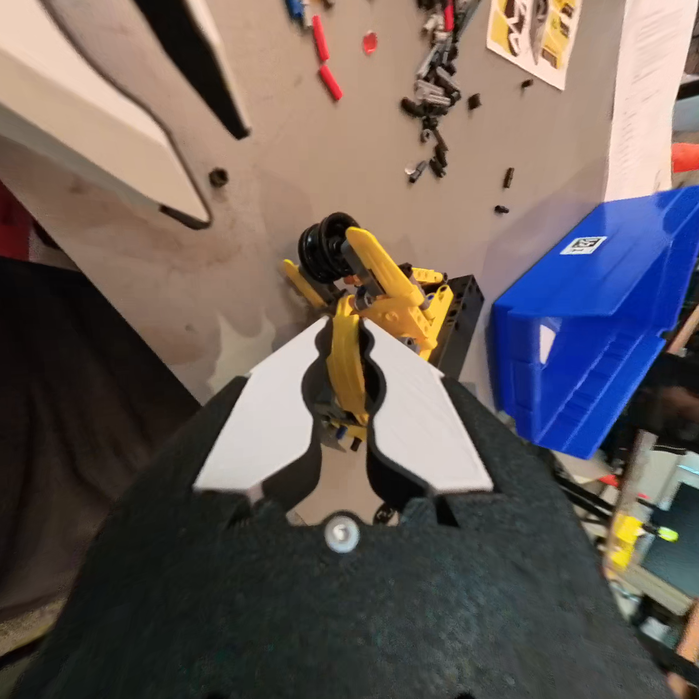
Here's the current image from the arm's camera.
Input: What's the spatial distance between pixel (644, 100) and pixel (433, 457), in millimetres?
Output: It's about 599 mm.
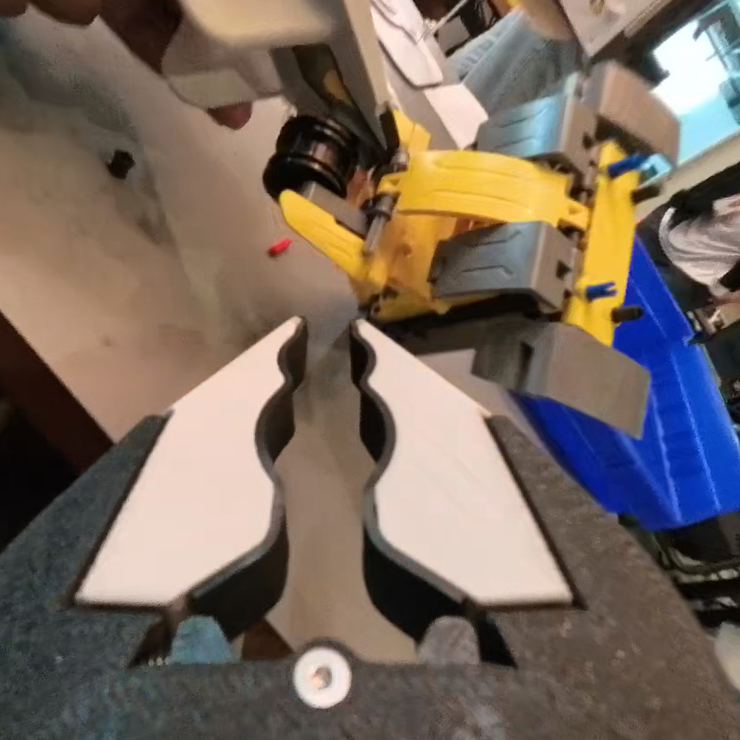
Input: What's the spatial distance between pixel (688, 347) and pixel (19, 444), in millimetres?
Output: It's about 625 mm.
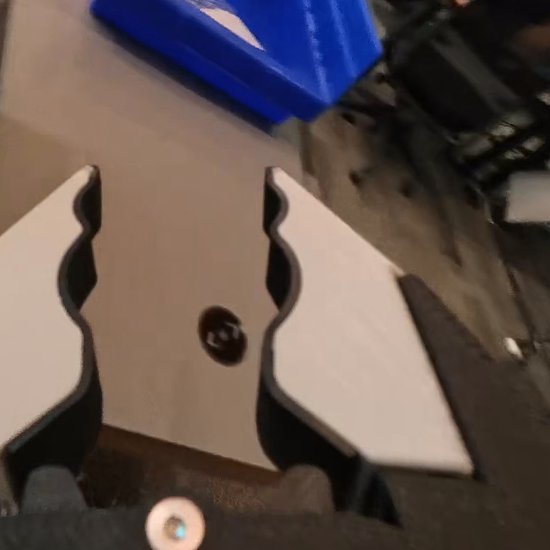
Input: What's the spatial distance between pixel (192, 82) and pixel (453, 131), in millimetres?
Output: It's about 1990 mm.
